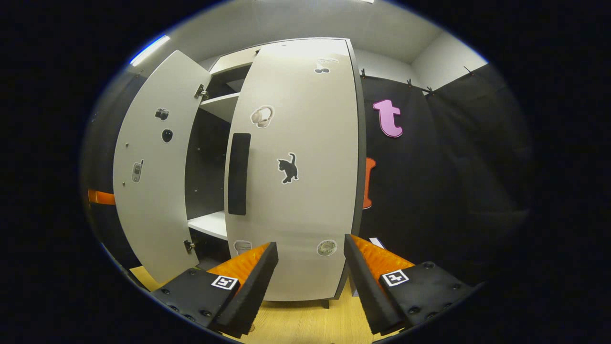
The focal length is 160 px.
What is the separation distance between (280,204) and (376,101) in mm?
937

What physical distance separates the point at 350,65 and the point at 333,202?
430 mm

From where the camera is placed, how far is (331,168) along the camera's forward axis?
31.3 cm

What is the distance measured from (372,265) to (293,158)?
26.7 centimetres

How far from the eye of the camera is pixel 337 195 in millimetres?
313

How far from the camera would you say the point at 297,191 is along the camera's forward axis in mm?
315

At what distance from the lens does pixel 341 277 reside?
12.38 inches

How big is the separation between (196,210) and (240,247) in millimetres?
280

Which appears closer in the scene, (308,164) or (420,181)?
(308,164)

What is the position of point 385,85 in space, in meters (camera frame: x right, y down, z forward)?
(0.570, -0.729, 0.793)

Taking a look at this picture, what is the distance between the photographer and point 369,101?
0.807 m

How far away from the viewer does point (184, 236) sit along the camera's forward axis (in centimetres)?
34.4

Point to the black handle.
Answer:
(237, 173)

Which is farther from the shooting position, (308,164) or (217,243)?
(217,243)

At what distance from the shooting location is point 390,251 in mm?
745

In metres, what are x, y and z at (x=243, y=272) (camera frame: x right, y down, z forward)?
(-0.044, 0.078, 0.081)

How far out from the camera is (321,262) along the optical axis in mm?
310
